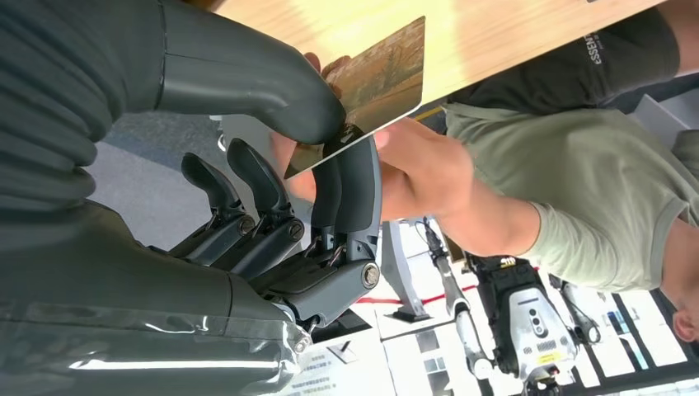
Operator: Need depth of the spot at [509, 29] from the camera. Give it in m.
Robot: 0.385
